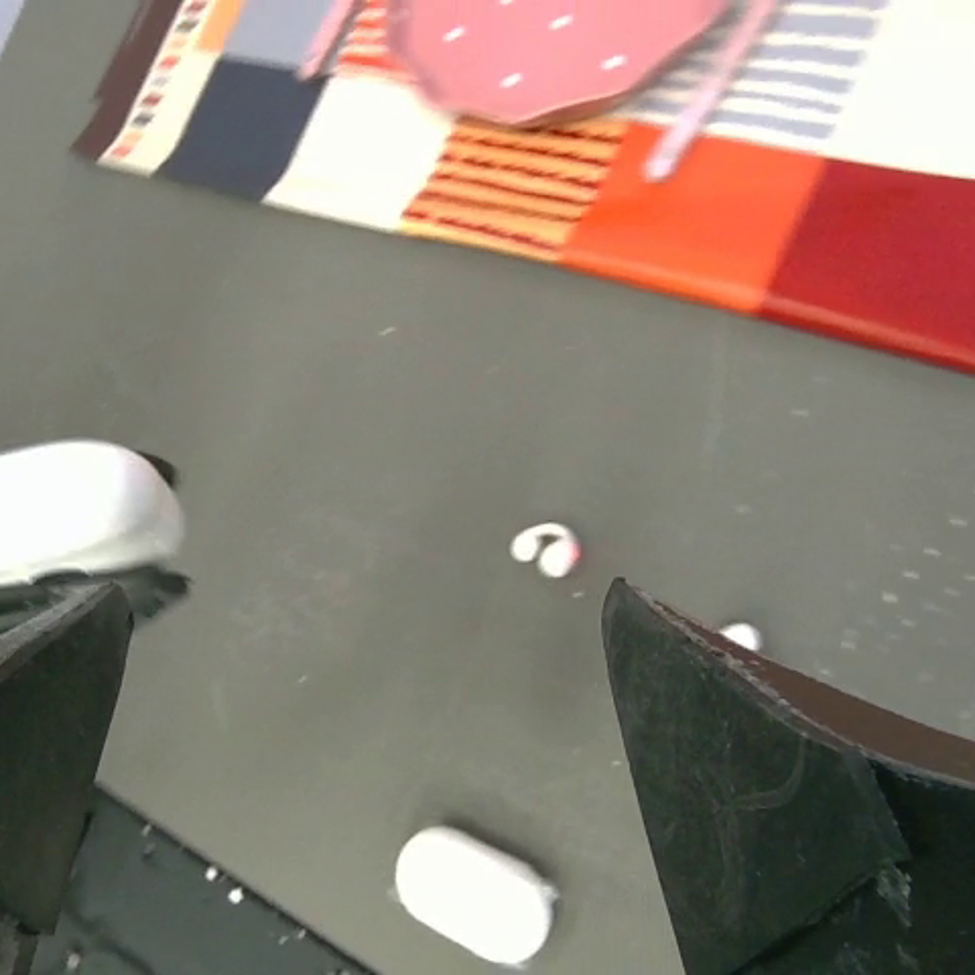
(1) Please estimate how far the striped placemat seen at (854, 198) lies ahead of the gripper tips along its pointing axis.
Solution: Around 23.7 centimeters forward.
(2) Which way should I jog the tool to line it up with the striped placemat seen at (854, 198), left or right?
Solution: Right for the striped placemat seen at (854, 198).
